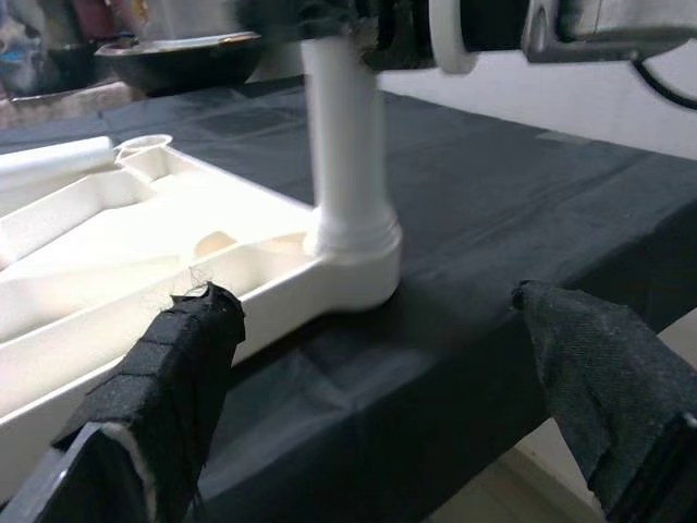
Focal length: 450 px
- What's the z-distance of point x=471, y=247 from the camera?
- That's 29.7 cm.
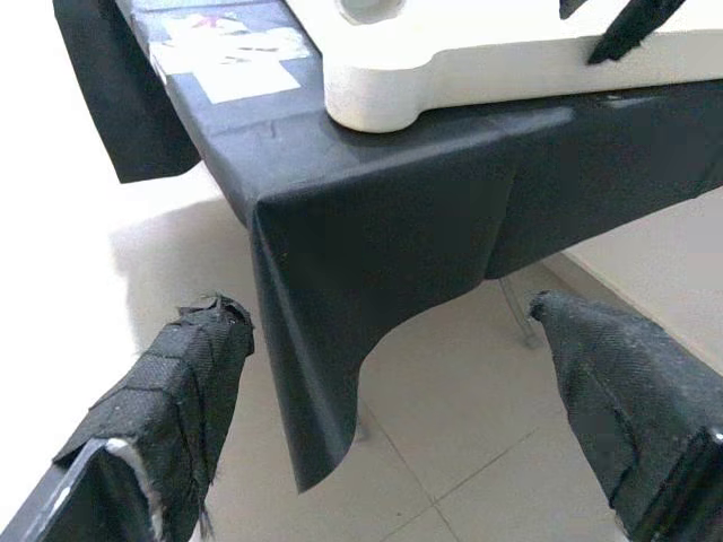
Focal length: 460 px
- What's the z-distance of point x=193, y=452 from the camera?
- That's 7.3 cm.
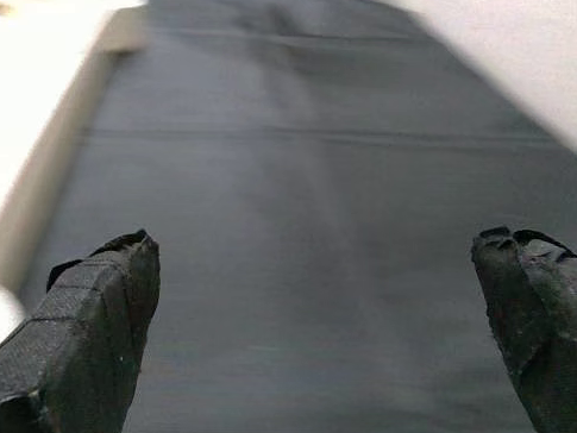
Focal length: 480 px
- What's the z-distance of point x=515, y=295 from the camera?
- That's 8.8 cm.
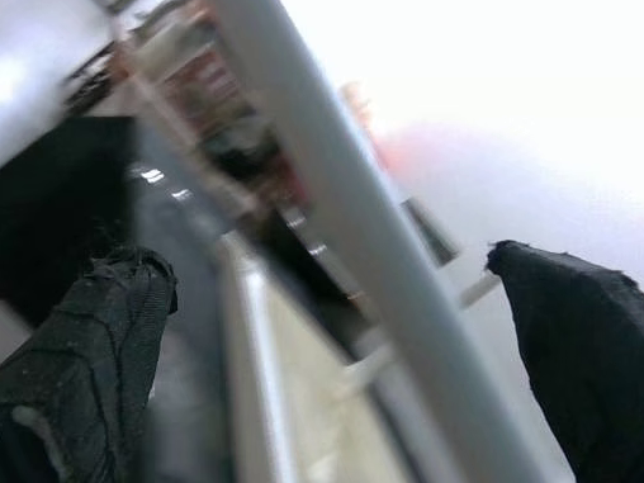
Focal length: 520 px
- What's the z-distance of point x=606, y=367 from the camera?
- That's 7.4 cm.
